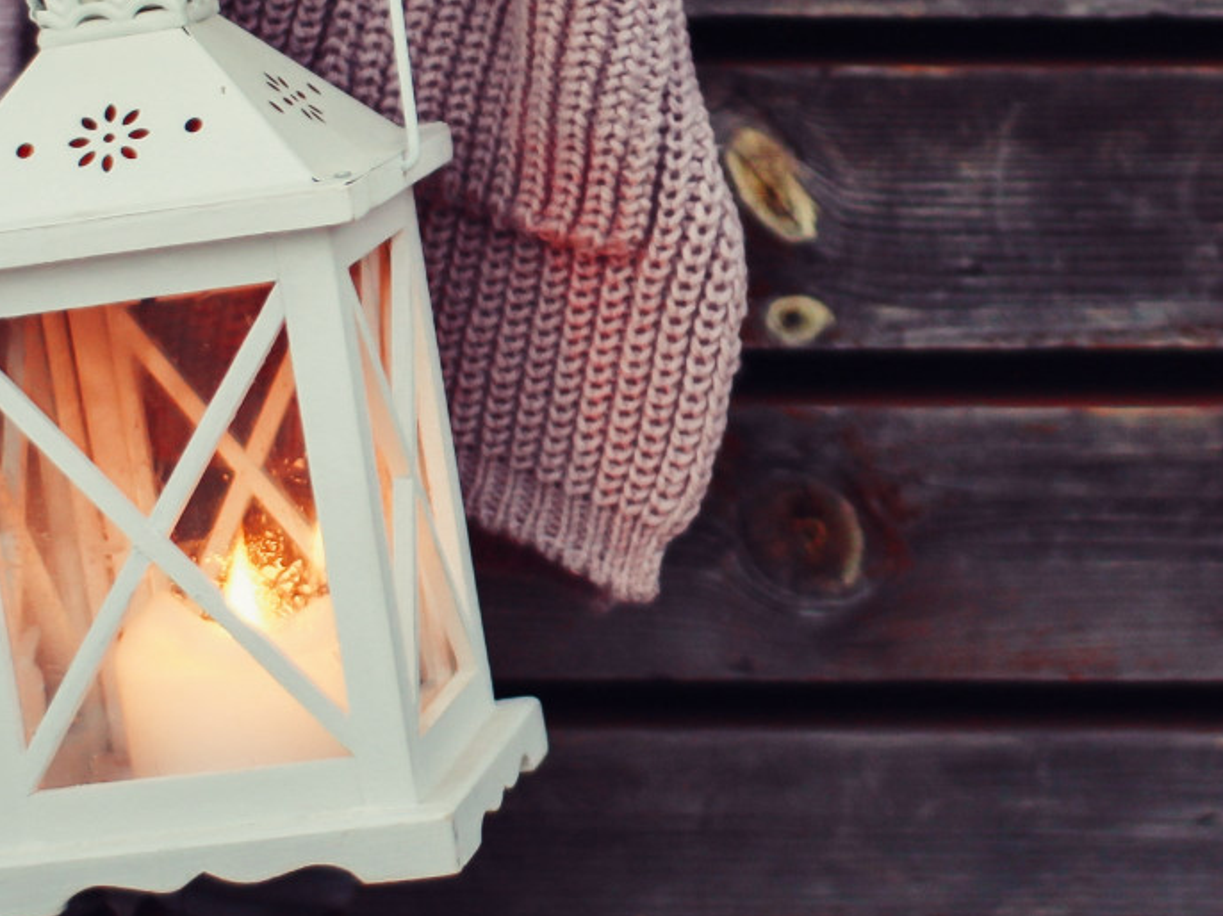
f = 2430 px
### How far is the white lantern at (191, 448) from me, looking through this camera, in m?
0.724 m

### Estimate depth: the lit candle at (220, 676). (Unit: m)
0.775 m

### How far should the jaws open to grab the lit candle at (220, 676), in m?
0.075 m

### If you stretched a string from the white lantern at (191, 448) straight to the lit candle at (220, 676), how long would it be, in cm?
9.1 cm

